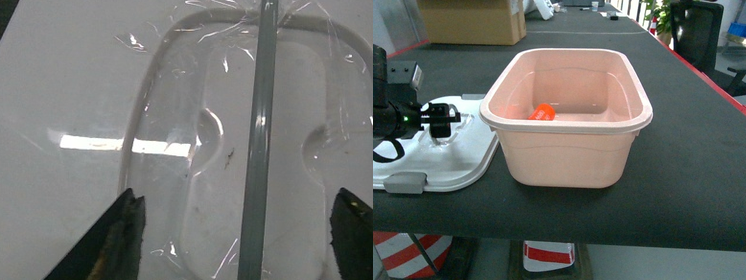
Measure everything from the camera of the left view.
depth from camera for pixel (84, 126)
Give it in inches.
5in
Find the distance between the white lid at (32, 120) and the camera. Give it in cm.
14cm
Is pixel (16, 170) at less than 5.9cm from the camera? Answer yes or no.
no
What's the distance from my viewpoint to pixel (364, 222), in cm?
8cm
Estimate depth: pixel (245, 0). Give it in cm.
16cm
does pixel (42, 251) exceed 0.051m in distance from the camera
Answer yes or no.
yes
